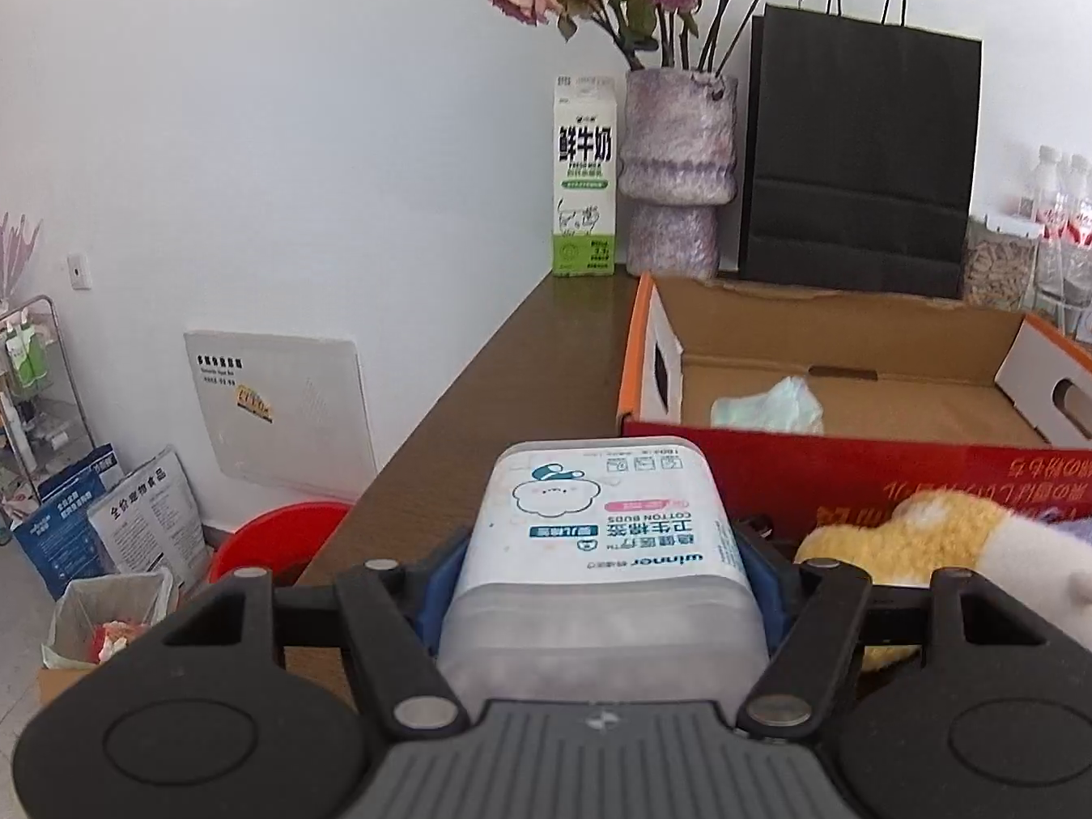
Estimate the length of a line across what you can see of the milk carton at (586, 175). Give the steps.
True size ≈ 7.0 cm
Opposite edges: (554, 175), (616, 176)
Size in the image = sqrt((616 - 554)^2 + (176 - 175)^2) = 62 px
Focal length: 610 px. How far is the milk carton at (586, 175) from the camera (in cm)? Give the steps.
Depth = focal length * true size / size in the image = 610 * 7.0 / 62 = 68.9 cm
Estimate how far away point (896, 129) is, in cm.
56.5
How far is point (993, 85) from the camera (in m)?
0.597
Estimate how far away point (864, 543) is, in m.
0.204
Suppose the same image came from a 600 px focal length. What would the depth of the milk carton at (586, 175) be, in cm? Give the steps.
Depth = focal length * true size / size in the image = 600 * 7.0 / 62 = 67.7 cm
